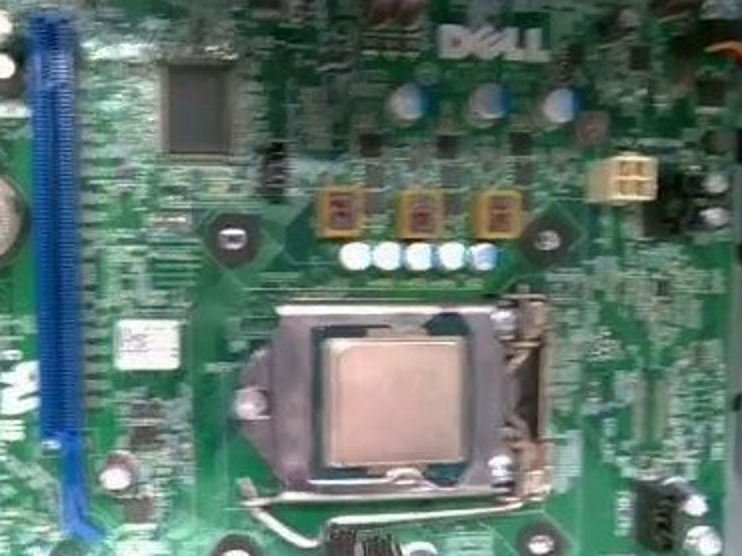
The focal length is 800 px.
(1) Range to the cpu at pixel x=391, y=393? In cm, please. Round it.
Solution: 18 centimeters
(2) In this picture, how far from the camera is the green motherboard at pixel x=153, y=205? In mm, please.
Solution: 180 millimeters
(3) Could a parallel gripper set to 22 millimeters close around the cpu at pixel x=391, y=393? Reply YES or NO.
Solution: NO
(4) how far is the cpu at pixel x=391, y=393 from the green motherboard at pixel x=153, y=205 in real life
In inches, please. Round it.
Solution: 3 inches
